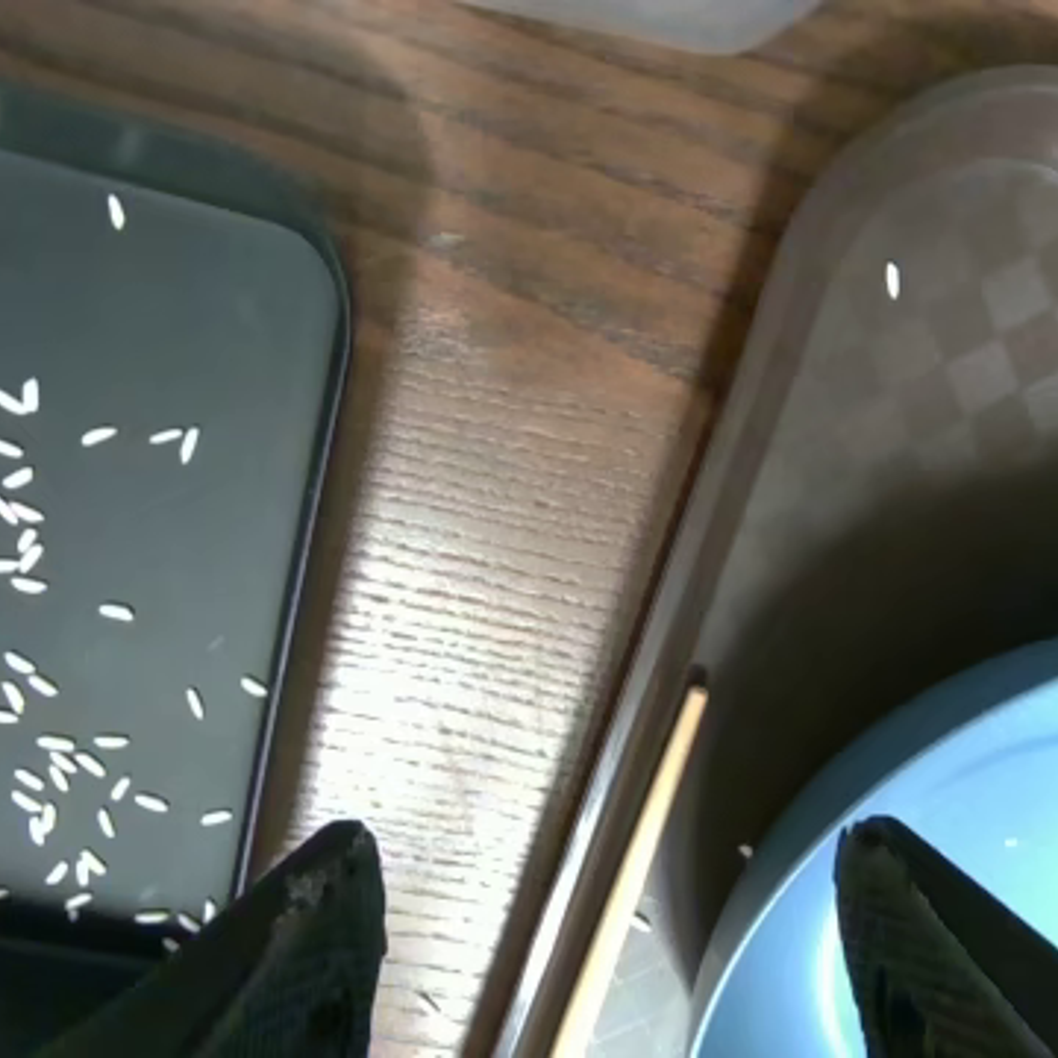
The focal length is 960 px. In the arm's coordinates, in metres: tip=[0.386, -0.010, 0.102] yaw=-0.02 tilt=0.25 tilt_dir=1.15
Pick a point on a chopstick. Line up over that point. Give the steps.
Chopstick: at (642, 850)
Spot straight below the gripper: (557, 572)
Gap right in the picture: about 0.018 m
Gap up in the picture: about -0.065 m
Picture right, in the arm's axes = (cos(yaw), sin(yaw)) = (cos(-0.02), sin(-0.02)) = (1.000, -0.020)
Picture up, in the arm's axes = (-sin(yaw), cos(yaw)) = (0.020, 1.000)
Move = gap right * picture right + gap up * picture up = 0.018 * (1.000, -0.020) + (-0.065) * (0.020, 1.000) = (0.017, -0.065) m
New position = tip + move = (0.386, -0.010) + (0.017, -0.065) = (0.403, -0.075) m
Distance to move = sqrt(0.017^2 + (-0.065)^2) = 0.067 m
Lined up before the move (within 0.02 m)? 0.067 >= 0.02, so no
